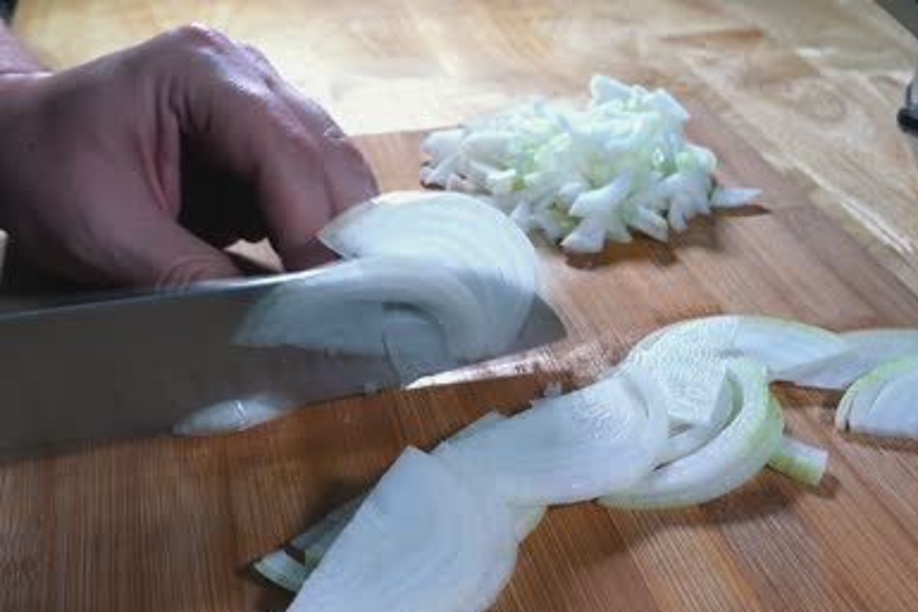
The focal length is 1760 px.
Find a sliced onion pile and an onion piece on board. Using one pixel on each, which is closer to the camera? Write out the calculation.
Sliced onion pile: at (585, 167), depth ~ 61.6 cm
Onion piece on board: at (573, 444), depth ~ 49.0 cm
Comparison: 49.0 < 61.6
Closer: onion piece on board
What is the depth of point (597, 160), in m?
0.616
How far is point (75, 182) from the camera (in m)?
0.512
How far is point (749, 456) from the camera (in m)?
0.492
